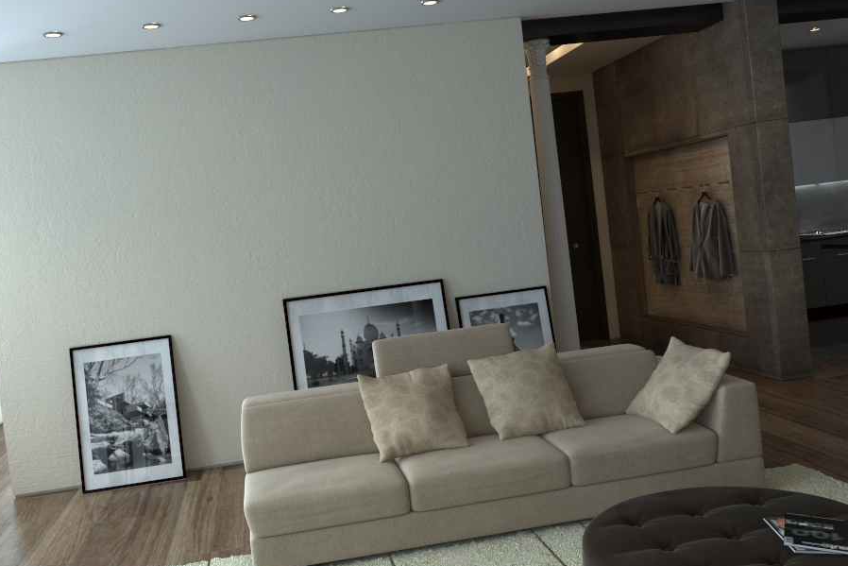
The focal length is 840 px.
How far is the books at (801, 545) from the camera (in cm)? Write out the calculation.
Edge pixels: (763, 519), (847, 554)
Physical size ≈ 31.0 cm
Size in pixels = √((847 − 763)² + (554 − 519)²) = 91 px
Distance from the camera = focal length × physical size ÷ size in pixels = 840 × 31.0 ÷ 91 = 286.2 cm
